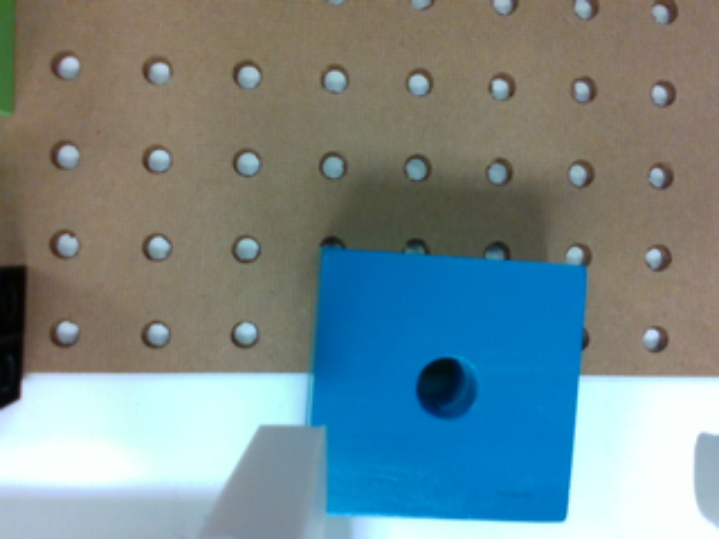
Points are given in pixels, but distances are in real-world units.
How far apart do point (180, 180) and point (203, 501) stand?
0.095m

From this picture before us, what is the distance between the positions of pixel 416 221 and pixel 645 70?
0.279 feet

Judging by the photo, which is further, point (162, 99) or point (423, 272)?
point (162, 99)

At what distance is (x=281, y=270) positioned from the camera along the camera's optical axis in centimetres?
20.5

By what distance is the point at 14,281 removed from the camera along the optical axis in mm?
189

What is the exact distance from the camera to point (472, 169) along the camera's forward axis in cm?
20.9

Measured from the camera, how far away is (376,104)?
0.206 m

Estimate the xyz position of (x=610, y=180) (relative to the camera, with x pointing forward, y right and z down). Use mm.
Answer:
(214, 77, -27)

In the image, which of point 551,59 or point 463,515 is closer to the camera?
point 463,515

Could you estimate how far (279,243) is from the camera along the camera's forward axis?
204mm

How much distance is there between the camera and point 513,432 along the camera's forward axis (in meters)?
0.181

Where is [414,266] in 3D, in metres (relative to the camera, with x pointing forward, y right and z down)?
(0.177, 0.014, 0.000)

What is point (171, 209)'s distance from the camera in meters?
0.201

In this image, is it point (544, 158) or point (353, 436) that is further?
point (544, 158)

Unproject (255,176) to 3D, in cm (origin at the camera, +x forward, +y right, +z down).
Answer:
(20.3, -3.1, -2.7)

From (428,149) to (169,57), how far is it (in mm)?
80

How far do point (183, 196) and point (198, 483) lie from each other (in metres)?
0.085

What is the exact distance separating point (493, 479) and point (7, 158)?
16.0 centimetres

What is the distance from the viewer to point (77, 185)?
0.198m

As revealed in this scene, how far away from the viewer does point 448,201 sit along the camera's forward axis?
0.685 ft

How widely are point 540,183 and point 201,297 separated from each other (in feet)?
0.354
